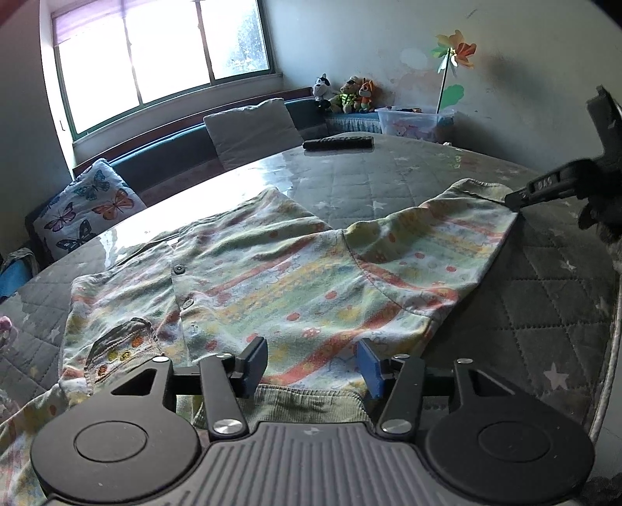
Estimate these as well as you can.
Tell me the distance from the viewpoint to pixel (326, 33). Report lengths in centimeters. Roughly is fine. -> 170 cm.
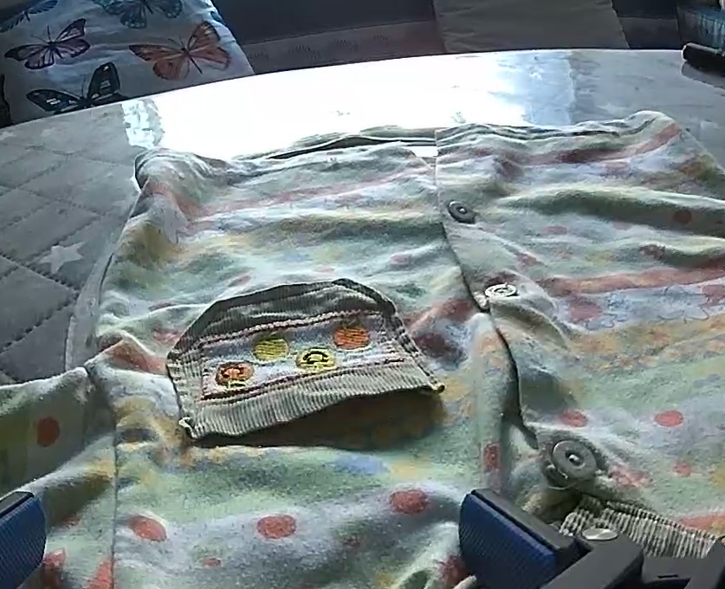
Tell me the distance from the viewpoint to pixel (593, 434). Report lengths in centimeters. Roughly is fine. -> 17 cm.
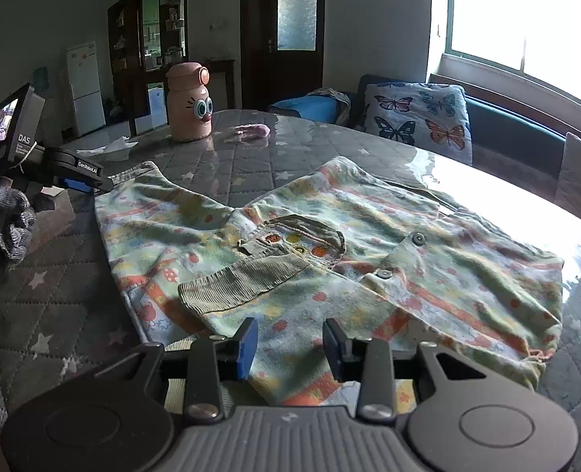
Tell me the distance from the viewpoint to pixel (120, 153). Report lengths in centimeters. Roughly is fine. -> 50 cm.
